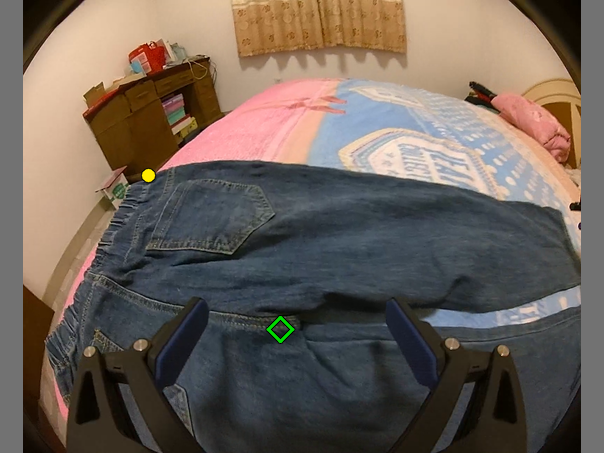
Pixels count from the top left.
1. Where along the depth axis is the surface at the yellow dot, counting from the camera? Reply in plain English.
The surface at the yellow dot sits about 125.9 cm away.
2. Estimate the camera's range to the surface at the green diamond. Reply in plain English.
The surface at the green diamond sits about 14.4 cm away.
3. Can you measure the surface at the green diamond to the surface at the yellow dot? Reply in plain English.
approx 164.4 cm
